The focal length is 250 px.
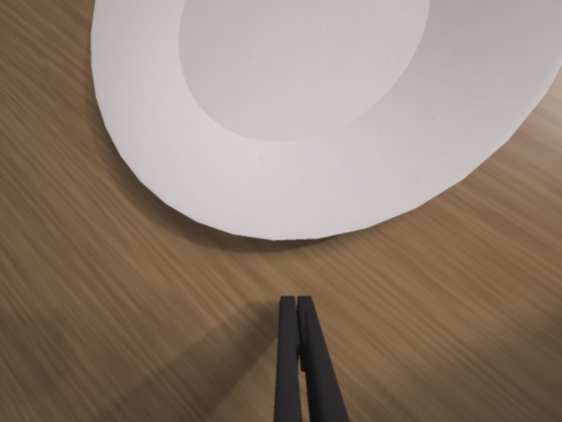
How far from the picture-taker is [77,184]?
0.176 m

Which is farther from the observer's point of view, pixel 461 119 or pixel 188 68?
pixel 188 68

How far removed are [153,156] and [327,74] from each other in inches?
4.20

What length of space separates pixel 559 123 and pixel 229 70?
16.3 centimetres

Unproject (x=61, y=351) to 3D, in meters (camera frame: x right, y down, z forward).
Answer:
(-0.152, 0.097, 0.172)

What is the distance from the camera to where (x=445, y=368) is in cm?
11.5

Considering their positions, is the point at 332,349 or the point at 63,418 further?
the point at 63,418

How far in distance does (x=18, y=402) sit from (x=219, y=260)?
0.629ft

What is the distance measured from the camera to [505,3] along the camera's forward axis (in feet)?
0.346

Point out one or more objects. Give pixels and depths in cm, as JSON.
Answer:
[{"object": "plate", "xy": [315, 101], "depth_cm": 13.2}]

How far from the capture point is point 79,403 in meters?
0.166

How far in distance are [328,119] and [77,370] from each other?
0.748 ft

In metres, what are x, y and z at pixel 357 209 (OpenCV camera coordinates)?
(0.035, -0.001, 0.112)

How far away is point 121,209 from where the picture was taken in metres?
0.165

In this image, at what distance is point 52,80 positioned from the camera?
187 millimetres

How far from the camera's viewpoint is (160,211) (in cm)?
15.7

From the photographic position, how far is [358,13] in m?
0.129
